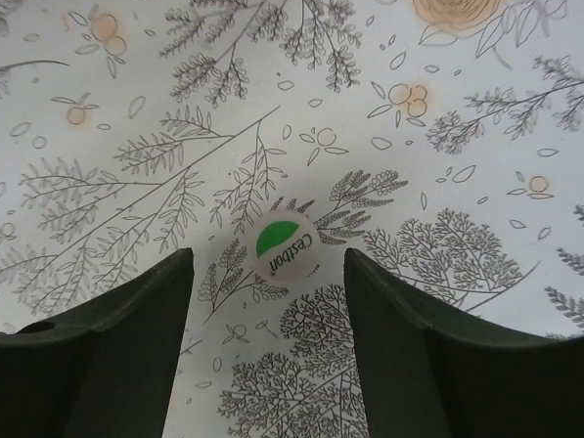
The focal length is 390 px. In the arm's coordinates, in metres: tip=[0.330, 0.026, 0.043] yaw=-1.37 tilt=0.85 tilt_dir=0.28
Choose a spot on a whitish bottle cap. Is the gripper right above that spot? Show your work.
Whitish bottle cap: pixel (286, 247)
Spot straight below the gripper: (272, 251)
Gap right in the image ≈ 0.005 m
Gap up in the image ≈ 0.002 m
Image right, in the arm's axes = (cos(yaw), sin(yaw)) = (cos(-1.37), sin(-1.37)) = (0.199, -0.980)
Image up, in the arm's axes = (-sin(yaw), cos(yaw)) = (0.980, 0.199)
Move = gap right · image right + gap up · image up = 0.005 · (0.199, -0.980) + 0.002 · (0.980, 0.199) = (0.003, -0.005) m
Target = tip + move = (0.330, 0.026) + (0.003, -0.005) = (0.333, 0.021) m
Distance to move = √(0.003² + (-0.005)²) = 0.006 m
Lined up (within 0.02 m)? 0.006 < 0.02, so yes
